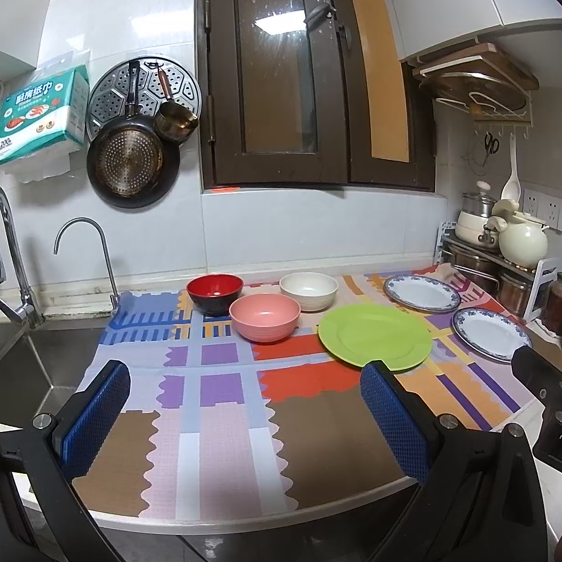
Would the pan at (130, 165) have to move rightward in the picture to reach its centre?
yes
Suppose you trimmed away the right half of the picture. Would most of the pan at (130, 165) remain?
yes
